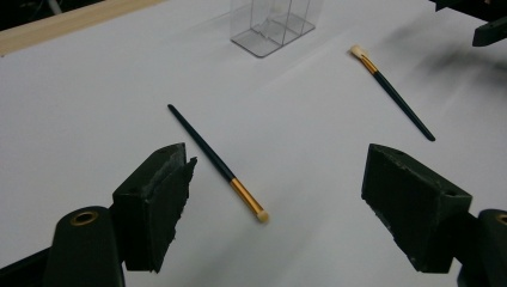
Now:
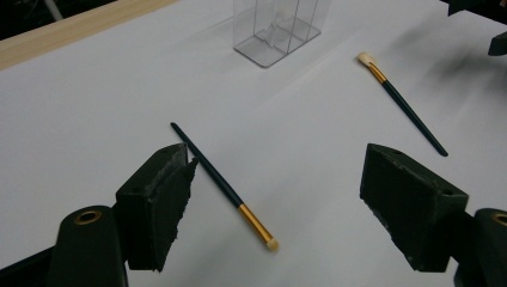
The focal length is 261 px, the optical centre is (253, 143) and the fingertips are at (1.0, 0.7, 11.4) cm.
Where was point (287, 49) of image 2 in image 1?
[282, 41]
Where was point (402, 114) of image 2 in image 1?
[392, 102]
